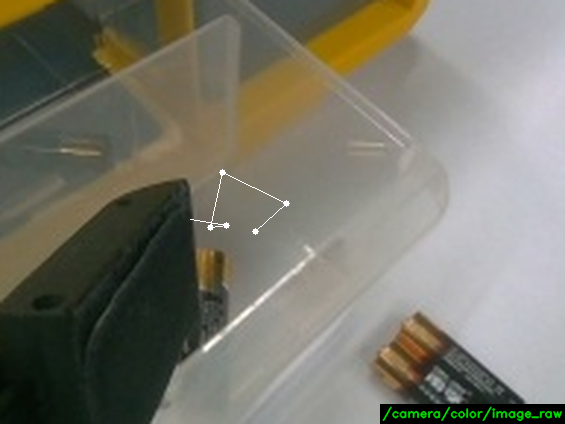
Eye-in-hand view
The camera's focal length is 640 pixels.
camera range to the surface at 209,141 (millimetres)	216
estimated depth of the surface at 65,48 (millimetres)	274
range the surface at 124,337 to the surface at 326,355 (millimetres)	161
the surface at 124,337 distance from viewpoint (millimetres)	77
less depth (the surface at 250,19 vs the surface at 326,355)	surface at 250,19
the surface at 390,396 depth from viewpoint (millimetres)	224
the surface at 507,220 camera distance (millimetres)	265
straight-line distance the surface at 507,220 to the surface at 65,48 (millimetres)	200
